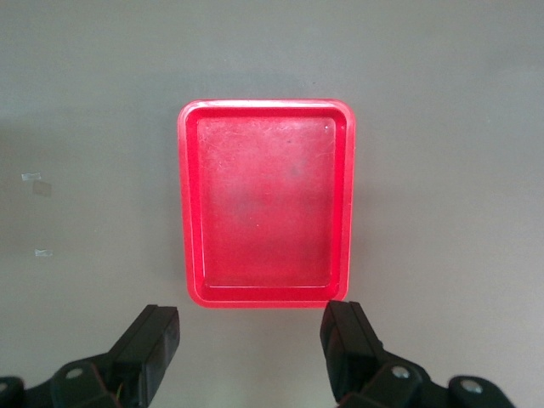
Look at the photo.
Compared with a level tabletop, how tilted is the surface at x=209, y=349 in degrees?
0
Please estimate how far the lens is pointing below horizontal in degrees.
78
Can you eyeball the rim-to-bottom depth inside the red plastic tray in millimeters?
27
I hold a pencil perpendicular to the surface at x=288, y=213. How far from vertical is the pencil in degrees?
0
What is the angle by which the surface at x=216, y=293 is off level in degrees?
64
